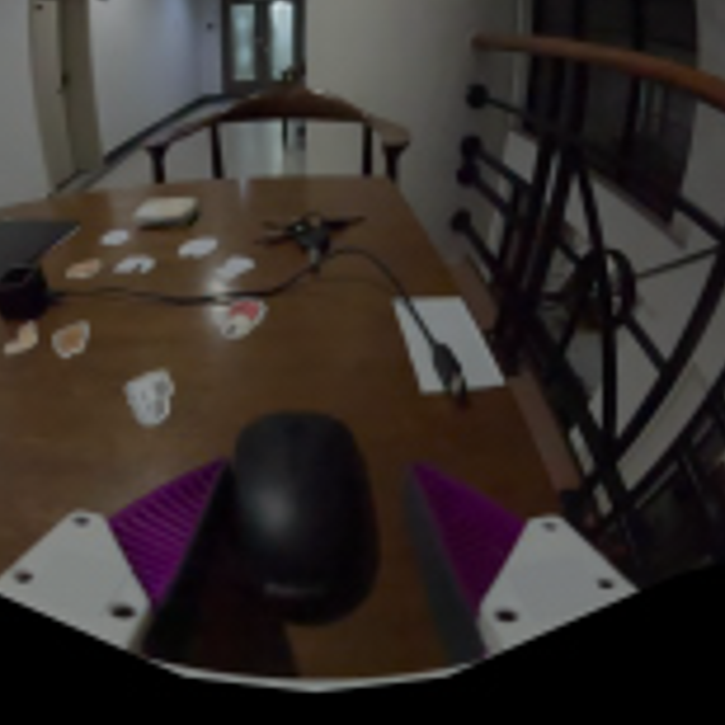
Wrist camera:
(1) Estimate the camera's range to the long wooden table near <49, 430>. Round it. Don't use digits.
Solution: twenty centimetres
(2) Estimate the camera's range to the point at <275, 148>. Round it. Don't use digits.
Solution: three hundred fifty-three centimetres
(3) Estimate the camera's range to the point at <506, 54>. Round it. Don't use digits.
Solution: one hundred eleven centimetres
